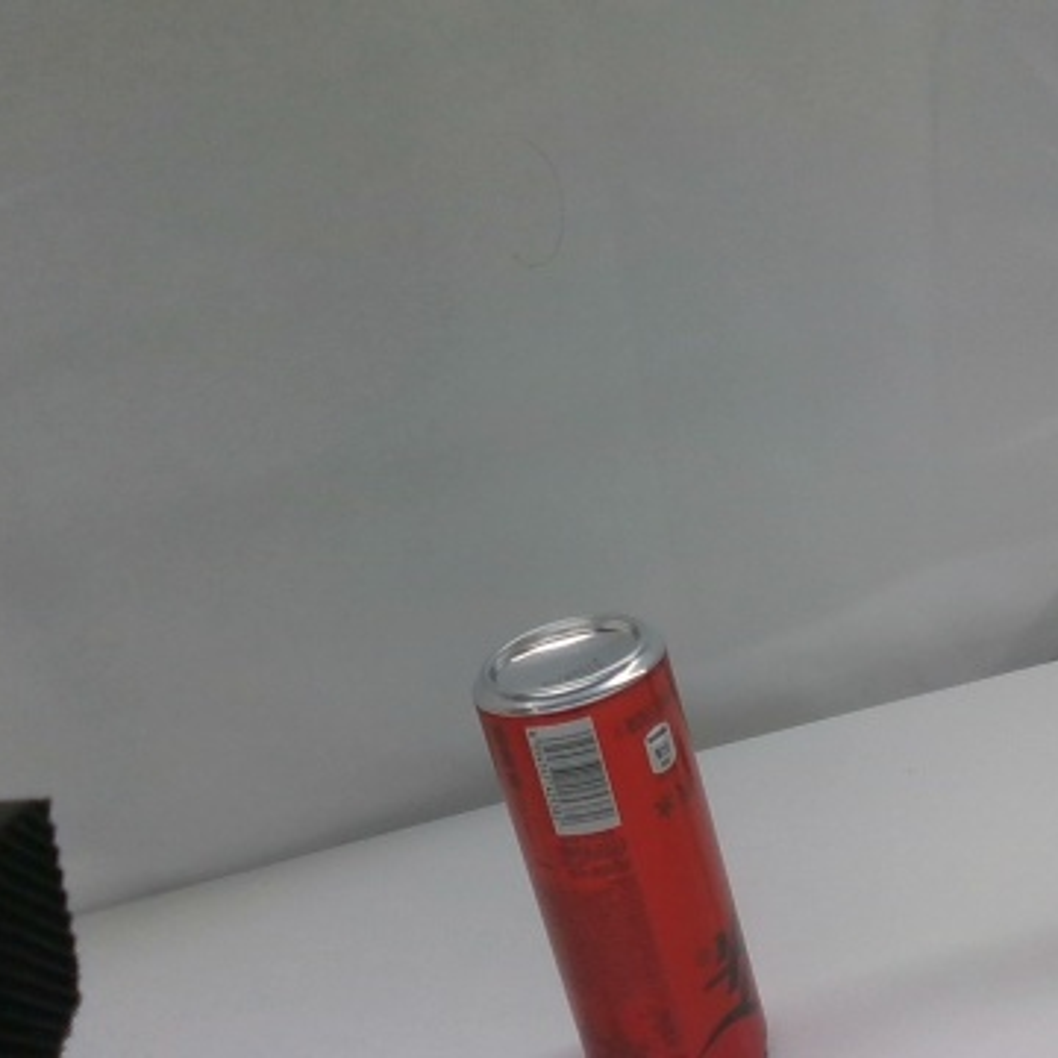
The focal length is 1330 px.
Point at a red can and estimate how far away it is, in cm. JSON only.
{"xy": [621, 839], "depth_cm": 34.5}
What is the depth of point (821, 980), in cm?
42.7
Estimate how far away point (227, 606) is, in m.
0.58
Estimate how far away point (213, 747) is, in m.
0.60
